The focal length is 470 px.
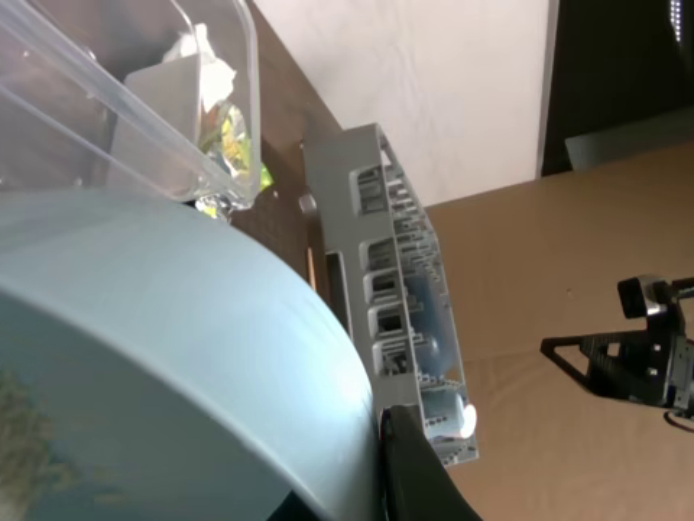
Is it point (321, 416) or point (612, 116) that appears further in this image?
point (612, 116)

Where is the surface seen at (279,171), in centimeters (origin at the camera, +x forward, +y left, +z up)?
(51.6, 7.2, 9.6)

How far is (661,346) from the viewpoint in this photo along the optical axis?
39.8 cm

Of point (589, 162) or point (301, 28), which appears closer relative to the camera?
point (301, 28)

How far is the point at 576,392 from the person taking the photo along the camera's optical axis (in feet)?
3.315

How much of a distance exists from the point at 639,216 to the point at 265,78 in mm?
929

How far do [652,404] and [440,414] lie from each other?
0.344m

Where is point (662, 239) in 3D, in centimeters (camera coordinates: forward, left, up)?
(101.8, -71.7, 4.7)

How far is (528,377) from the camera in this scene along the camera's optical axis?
3.448ft

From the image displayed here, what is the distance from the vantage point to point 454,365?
3.119 ft

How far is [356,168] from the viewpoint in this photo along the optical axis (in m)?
0.586

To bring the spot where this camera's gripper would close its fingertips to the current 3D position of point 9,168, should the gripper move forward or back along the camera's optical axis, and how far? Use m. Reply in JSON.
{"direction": "forward", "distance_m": 0.104}

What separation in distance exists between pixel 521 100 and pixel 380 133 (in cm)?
37.9

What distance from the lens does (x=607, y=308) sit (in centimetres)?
102.3

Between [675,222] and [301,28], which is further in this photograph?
[675,222]

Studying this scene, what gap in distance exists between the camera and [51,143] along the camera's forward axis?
0.186 m

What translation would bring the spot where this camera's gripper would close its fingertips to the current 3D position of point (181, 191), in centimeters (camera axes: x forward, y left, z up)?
(11.8, 7.8, 6.4)

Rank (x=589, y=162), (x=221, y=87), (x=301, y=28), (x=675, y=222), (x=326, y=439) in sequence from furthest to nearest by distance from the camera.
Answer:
(x=589, y=162)
(x=675, y=222)
(x=301, y=28)
(x=221, y=87)
(x=326, y=439)

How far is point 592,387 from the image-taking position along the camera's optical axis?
1.529 feet

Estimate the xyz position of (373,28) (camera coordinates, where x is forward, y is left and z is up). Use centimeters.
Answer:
(62.8, -3.7, 31.2)

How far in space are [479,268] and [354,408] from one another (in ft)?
3.673

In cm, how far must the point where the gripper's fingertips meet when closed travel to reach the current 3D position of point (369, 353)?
42.6

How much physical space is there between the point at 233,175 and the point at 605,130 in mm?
1167

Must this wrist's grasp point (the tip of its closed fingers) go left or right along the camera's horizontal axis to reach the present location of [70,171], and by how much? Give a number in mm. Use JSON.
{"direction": "left", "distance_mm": 119}

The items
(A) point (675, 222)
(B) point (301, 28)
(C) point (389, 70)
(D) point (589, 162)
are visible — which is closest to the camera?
(B) point (301, 28)

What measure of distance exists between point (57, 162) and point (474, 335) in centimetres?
104.0

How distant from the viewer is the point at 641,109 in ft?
3.455
